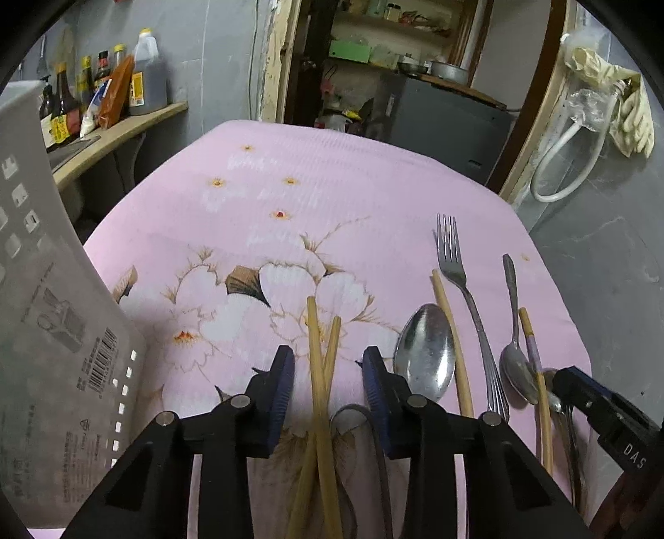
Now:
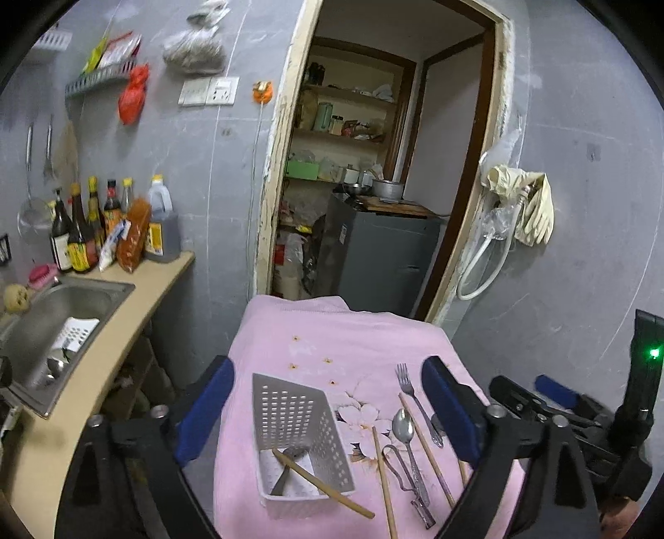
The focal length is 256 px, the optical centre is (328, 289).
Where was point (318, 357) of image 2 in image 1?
[273, 174]
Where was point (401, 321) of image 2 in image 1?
[450, 171]
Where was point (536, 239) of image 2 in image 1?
[637, 145]
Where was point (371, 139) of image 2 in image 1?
[434, 31]
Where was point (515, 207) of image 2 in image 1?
[610, 98]
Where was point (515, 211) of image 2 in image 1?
[610, 101]
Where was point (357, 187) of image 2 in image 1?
[412, 64]
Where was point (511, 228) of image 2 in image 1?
[605, 121]
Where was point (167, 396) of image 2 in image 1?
hidden
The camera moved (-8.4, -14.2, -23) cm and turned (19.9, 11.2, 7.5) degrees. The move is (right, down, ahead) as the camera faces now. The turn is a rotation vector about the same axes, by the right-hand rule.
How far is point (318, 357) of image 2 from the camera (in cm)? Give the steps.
In image 1: (273, 174)
Lens distortion: too large to triangulate
Estimated depth: about 45.1 cm
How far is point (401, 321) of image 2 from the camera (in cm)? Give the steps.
In image 1: (450, 171)
Lens distortion: too large to triangulate
Estimated depth: about 59.9 cm
